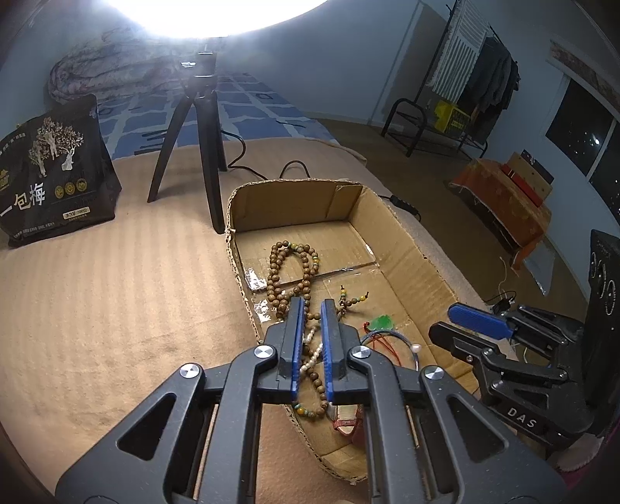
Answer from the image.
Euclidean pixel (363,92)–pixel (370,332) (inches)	77.8
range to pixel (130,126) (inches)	16.7
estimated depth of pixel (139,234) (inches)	9.1
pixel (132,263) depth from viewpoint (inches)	8.0
